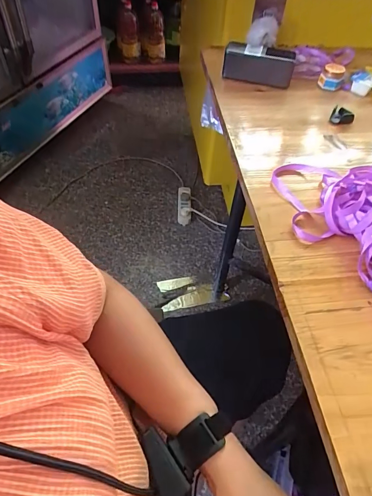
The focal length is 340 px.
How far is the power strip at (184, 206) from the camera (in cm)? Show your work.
Opposite edges: (184, 186), (184, 226)
True size ~ 16.5 cm
Size in pixels = 226 - 186 = 40 px
Depth = focal length * true size / size in pixels = 340 * 16.5 / 40 = 140.2 cm
